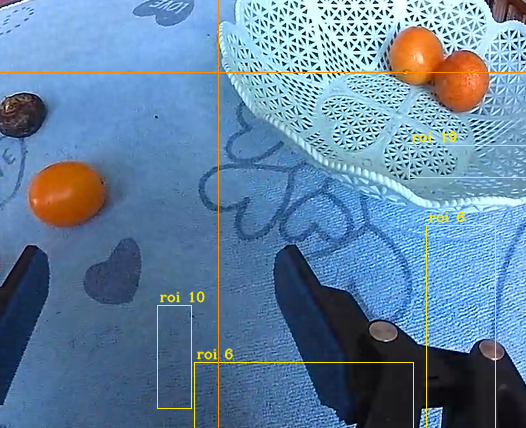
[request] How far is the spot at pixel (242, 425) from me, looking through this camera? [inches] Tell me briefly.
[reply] Roughly 5.9 inches from the viewpoint.
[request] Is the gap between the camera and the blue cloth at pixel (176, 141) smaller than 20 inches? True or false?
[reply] True
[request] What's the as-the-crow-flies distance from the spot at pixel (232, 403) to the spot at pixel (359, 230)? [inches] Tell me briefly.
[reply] Roughly 3.9 inches in a straight line.
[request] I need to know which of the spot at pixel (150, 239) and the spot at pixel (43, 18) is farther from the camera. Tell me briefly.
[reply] The more distant is the spot at pixel (43, 18).
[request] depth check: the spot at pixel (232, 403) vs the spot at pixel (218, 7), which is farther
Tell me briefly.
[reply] The spot at pixel (218, 7).
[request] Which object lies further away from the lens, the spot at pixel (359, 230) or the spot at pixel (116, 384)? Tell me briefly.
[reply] The spot at pixel (359, 230) is further away.
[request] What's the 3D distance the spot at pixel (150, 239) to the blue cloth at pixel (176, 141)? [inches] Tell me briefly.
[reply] 2.8 inches or so.
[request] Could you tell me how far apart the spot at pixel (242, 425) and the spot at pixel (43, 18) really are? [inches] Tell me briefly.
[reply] Around 17.6 inches.
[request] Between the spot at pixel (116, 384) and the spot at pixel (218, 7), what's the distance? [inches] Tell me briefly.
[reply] The distance is about 12.4 inches.
